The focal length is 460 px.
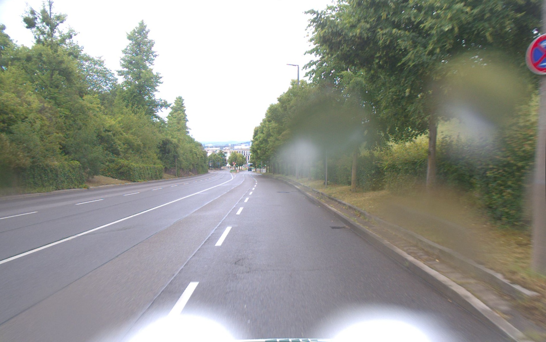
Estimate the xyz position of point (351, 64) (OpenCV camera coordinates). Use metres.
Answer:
(1.81, -2.39, 11.19)

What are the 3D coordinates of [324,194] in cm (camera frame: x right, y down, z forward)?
(231, 122, 2238)

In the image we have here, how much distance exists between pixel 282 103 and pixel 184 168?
83.7 ft

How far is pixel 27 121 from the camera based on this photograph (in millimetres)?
21522

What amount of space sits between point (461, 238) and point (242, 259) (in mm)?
3827

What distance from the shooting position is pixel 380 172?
1956 centimetres

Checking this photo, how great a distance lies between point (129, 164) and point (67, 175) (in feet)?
41.6

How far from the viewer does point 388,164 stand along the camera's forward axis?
1626cm

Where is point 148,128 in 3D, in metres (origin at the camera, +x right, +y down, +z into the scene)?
(-13.91, -4.10, 49.31)

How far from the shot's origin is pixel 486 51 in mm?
8617

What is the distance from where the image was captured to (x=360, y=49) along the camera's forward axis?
33.7 feet

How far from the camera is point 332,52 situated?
10711mm

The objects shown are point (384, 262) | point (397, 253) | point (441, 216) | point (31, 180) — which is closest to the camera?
point (384, 262)

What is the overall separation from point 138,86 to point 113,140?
16019 millimetres

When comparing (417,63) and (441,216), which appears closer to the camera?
(417,63)

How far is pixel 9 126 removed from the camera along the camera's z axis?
2223cm

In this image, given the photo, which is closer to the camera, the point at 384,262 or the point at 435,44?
the point at 384,262

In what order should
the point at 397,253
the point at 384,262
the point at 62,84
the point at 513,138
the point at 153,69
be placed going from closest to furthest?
1. the point at 384,262
2. the point at 397,253
3. the point at 513,138
4. the point at 62,84
5. the point at 153,69

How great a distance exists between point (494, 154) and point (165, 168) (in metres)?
54.6

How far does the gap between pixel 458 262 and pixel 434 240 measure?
117 centimetres

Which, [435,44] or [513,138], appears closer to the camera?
[435,44]

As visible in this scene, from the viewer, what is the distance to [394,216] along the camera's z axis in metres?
11.1

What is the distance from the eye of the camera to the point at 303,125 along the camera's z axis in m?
29.3
